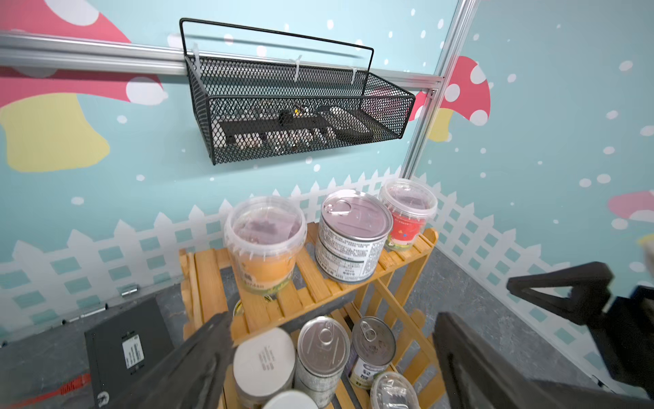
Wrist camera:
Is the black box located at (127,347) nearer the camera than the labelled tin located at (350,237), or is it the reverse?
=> labelled tin
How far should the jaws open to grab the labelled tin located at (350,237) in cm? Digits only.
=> 6.6
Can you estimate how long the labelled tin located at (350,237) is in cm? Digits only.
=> 9.3
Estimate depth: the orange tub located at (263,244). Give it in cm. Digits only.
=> 18.9
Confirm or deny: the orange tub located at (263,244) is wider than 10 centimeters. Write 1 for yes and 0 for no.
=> 0
